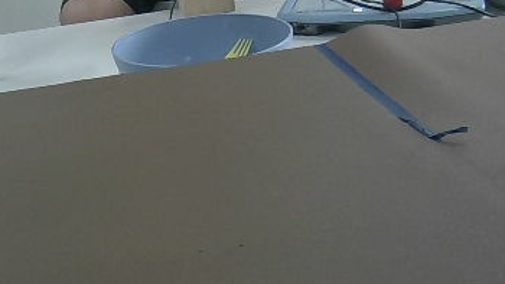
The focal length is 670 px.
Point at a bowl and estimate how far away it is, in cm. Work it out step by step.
Location: (191, 39)
Endpoints: (113, 52), (287, 24)
Size in the image = sqrt((287 - 113)^2 + (52 - 24)^2) = 176 px
Actual size ≈ 19.4 cm
Depth = focal length * actual size / size in the image = 670 * 19.4 / 176 = 73.9 cm
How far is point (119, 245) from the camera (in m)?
0.369
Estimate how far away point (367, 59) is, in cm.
58.6
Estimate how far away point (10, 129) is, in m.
0.544
